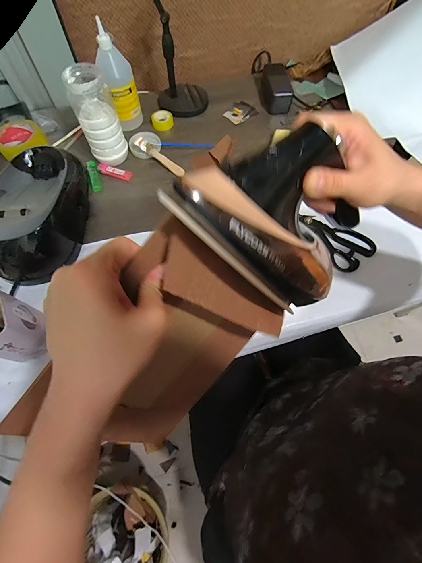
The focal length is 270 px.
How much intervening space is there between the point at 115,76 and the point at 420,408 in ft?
2.382

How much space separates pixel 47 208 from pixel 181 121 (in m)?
0.395

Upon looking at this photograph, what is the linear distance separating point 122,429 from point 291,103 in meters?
0.783

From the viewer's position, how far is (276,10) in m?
0.656

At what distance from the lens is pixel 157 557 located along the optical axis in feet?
2.179

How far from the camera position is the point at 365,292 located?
0.477 metres

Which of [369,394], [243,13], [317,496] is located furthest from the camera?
[243,13]

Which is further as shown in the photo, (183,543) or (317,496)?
(183,543)

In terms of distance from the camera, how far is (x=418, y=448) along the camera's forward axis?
19.6 centimetres

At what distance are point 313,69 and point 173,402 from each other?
0.896 metres

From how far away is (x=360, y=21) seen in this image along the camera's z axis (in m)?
0.706

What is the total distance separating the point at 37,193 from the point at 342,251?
0.585 metres

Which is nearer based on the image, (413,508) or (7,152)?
(413,508)

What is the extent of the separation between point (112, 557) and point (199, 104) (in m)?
1.167

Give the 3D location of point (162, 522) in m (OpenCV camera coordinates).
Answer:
(-0.127, 0.625, 0.694)

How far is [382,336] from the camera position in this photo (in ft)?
3.832

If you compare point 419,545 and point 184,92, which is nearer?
point 419,545

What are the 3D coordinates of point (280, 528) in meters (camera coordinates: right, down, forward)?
(0.053, 0.189, 0.204)

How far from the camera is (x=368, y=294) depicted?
47.6 cm

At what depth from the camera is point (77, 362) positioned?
17.1 cm

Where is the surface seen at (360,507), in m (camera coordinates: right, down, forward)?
(0.104, 0.157, 0.186)

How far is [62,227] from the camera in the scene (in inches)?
19.49

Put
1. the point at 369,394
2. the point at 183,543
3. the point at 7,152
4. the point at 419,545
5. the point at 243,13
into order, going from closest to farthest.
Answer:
the point at 419,545 → the point at 369,394 → the point at 7,152 → the point at 243,13 → the point at 183,543
